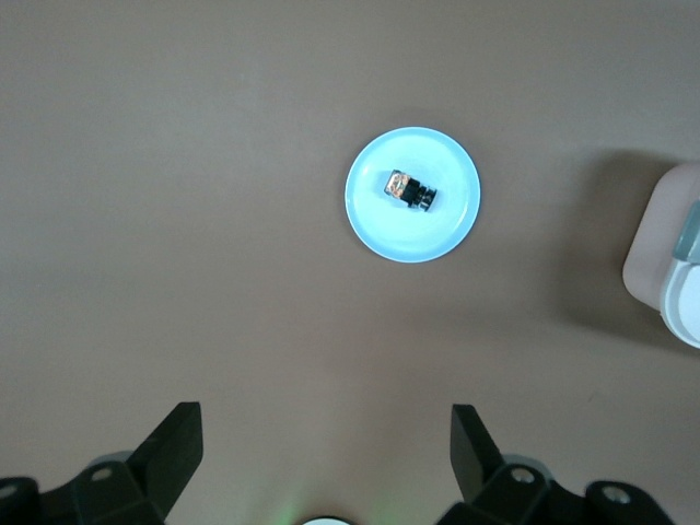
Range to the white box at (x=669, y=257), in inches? 18.8in.
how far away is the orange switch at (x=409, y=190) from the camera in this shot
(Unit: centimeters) 57.0cm.
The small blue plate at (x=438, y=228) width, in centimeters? 18.8cm.
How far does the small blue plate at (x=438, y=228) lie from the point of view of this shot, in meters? 0.606m.
